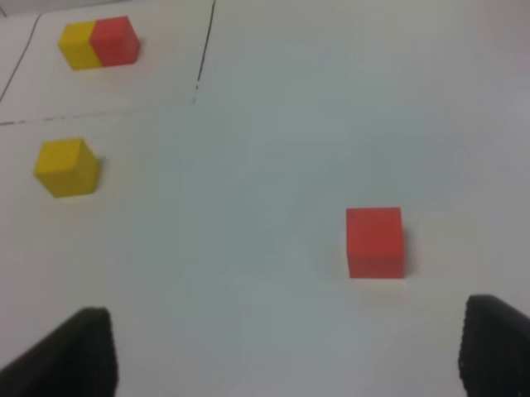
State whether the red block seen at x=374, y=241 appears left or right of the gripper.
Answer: Right.
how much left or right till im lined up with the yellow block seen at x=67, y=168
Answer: Left by 17.2 centimetres.
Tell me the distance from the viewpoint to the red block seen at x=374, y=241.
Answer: ~36.3 centimetres.
